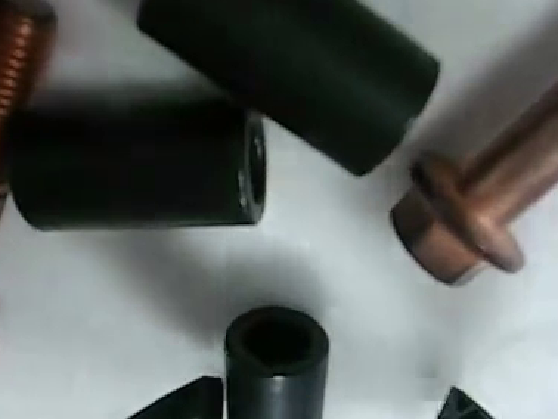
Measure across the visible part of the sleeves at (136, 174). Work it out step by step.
True span: about 2.0 cm
Endpoints: (135, 95), (138, 228)
Apparent span = sqrt((138 - 135)^2 + (228 - 95)^2) = 133 px
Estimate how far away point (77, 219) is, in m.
0.097
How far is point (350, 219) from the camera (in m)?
0.105
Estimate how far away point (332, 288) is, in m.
0.114
